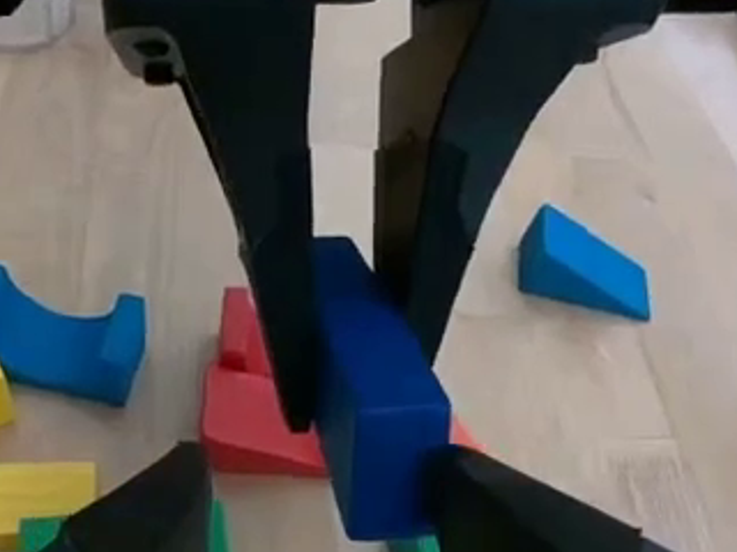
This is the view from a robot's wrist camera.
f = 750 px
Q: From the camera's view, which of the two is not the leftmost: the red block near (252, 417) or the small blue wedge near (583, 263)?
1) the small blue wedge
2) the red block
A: 1
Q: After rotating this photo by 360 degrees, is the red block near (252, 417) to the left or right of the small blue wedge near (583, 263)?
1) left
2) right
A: 1
